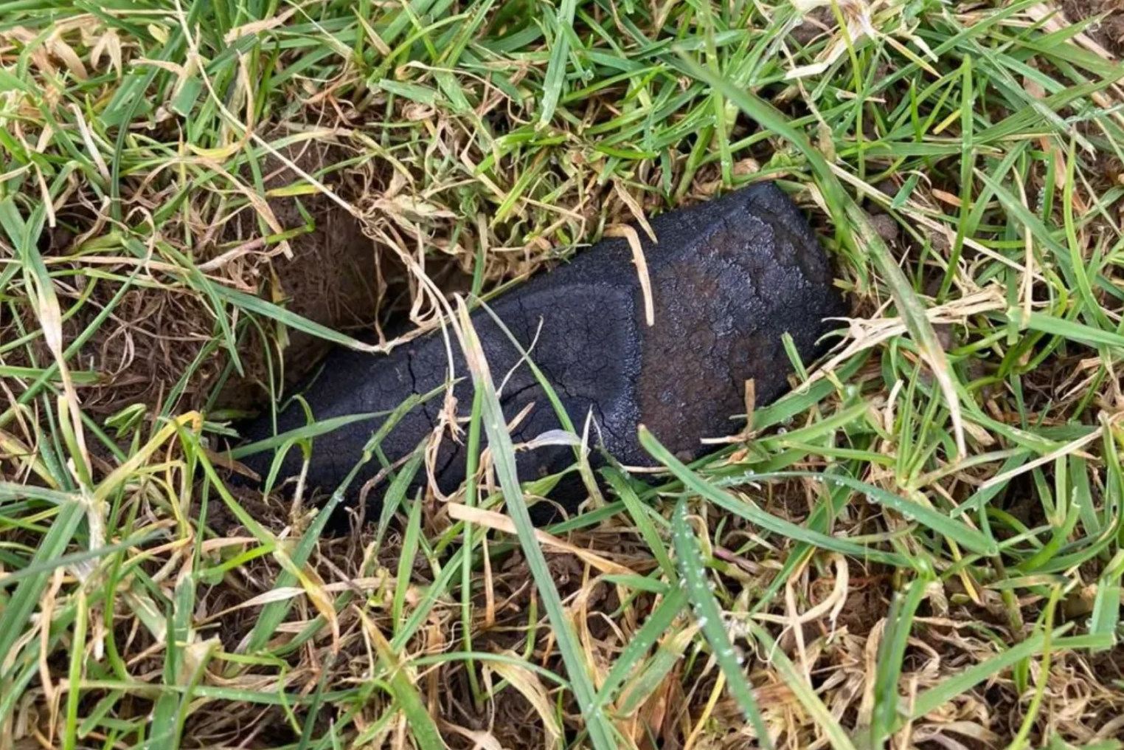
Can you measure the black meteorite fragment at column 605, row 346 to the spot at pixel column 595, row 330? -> 0.3 cm
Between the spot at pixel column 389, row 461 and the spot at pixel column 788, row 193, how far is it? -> 8.1 cm
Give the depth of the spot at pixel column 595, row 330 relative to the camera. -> 23.0 cm
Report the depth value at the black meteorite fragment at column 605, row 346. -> 22.9 cm
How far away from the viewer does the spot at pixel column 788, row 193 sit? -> 24.0 cm
